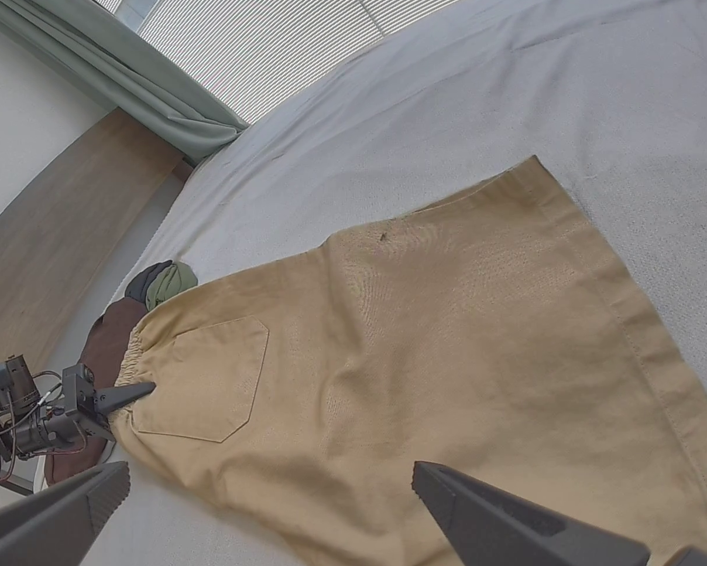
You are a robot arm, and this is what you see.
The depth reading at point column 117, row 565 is 17cm.
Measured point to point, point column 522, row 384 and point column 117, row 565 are 41cm apart.
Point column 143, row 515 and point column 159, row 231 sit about 90cm from each other.
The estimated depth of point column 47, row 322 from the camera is 59cm.
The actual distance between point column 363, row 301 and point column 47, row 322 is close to 98cm.
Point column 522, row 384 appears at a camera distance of 15cm.
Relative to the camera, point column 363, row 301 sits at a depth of 21cm.
